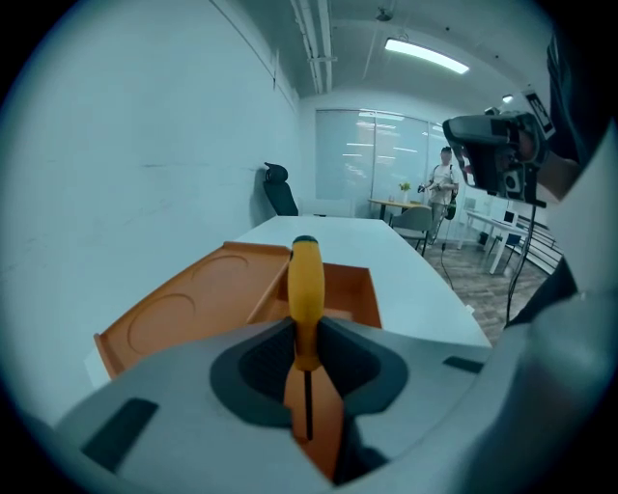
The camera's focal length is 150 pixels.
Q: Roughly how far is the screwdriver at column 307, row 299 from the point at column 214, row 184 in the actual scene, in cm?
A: 80.5 cm.
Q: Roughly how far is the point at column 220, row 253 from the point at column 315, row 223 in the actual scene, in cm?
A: 48.6 cm.
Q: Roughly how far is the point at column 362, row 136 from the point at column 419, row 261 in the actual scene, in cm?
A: 289.9 cm.
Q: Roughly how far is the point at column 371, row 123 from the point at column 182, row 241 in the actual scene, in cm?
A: 323.9 cm.
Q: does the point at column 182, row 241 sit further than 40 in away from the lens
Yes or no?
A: No.
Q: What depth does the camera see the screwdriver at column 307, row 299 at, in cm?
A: 10.3 cm.
